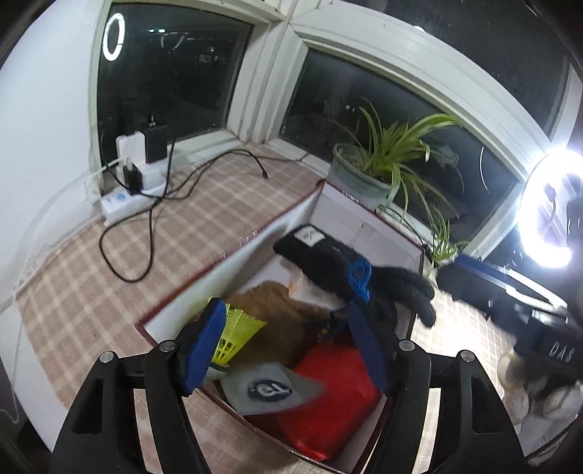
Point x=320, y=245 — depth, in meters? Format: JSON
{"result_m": 0.245}
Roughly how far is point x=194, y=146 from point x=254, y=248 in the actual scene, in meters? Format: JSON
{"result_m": 0.352}
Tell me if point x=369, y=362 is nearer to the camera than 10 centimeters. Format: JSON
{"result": true}
